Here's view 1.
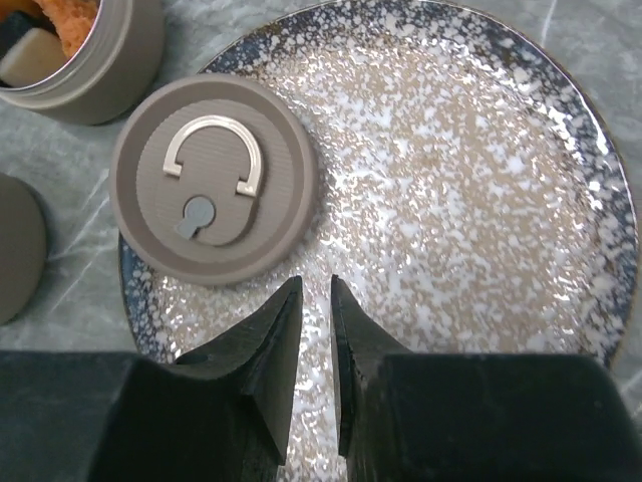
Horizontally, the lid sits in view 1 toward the left.
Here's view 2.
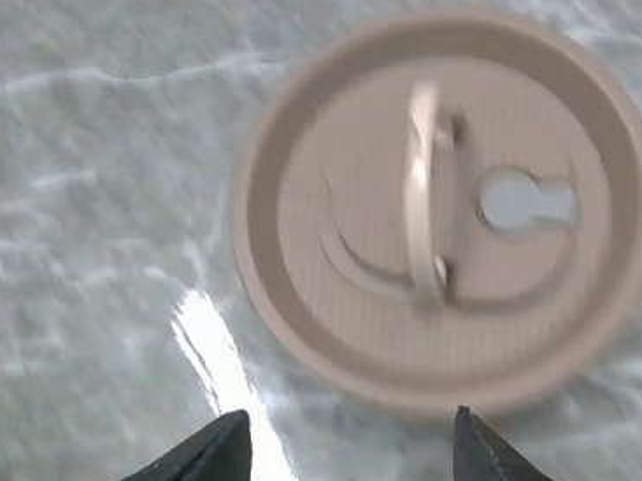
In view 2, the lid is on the right.
